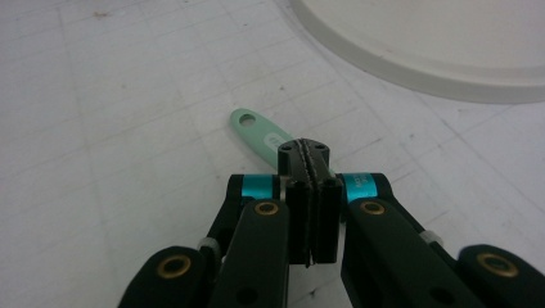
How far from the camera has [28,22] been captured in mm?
174

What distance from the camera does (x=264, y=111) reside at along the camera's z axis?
5.28 inches

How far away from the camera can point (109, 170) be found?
0.397ft

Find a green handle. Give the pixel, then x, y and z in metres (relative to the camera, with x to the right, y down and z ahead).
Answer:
(257,131), at (-0.007, -0.010, 0.127)

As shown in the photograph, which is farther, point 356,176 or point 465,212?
point 465,212

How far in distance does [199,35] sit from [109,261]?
4.95 inches

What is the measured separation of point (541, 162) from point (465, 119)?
33mm

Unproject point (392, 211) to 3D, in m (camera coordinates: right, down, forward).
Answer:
(0.029, 0.014, 0.068)

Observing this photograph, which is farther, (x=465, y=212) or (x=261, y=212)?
(x=465, y=212)

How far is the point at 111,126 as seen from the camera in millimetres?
132

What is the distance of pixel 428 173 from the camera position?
4.55 inches

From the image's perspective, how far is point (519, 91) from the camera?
0.126 meters

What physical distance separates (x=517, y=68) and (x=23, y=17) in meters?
0.278

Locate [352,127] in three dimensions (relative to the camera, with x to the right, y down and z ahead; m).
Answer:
(0.037, -0.012, 0.128)

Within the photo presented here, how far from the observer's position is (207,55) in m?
0.154

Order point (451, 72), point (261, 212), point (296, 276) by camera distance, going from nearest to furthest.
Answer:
point (261, 212) → point (296, 276) → point (451, 72)

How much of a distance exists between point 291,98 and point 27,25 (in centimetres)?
17.3

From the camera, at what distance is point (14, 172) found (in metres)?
0.122
